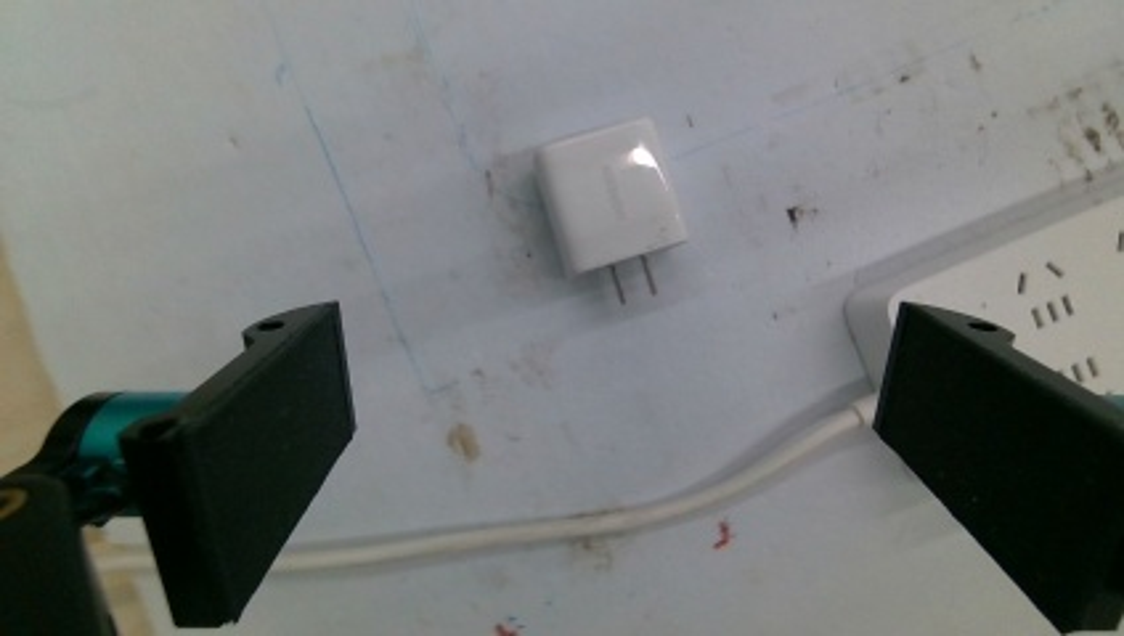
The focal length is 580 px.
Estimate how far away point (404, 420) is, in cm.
22.9
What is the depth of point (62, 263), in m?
0.223
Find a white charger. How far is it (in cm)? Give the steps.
Location: (613, 215)
Edges: (556, 231), (675, 196)
Span in the image = sqrt((675 - 556)**2 + (231 - 196)**2) = 124 px
True span ~ 4.6 cm
Depth = focal length * true span / span in the image = 580 * 4.6 / 124 = 21.5 cm
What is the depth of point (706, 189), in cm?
23.7
